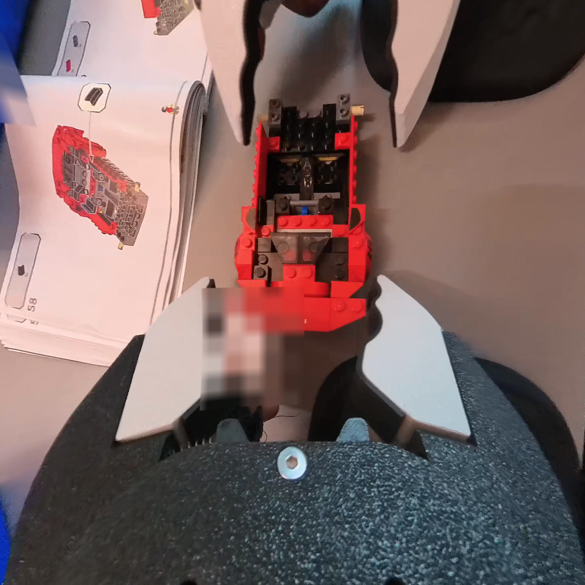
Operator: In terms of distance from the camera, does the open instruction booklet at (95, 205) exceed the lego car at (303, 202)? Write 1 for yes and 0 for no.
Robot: 1
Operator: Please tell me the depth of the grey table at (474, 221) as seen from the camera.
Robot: approx. 5.5 in
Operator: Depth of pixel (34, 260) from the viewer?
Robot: approx. 6.9 in
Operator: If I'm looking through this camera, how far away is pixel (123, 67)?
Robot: approx. 7.0 in
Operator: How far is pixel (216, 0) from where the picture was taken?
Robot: approx. 4.2 in
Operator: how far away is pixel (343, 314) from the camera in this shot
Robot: approx. 4.6 in
